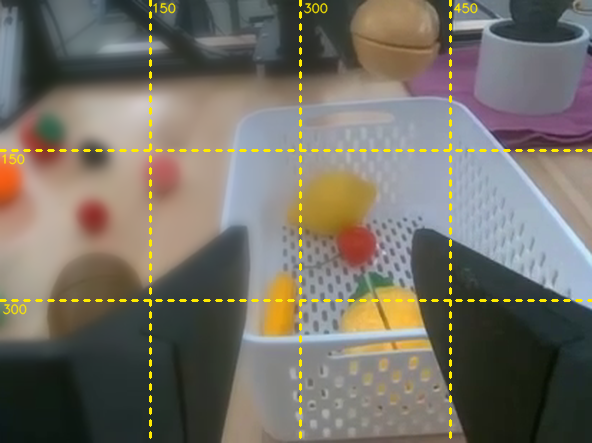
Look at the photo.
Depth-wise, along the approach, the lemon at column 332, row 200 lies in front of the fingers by 19.5cm.
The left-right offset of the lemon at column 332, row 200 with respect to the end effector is 2.0cm right.
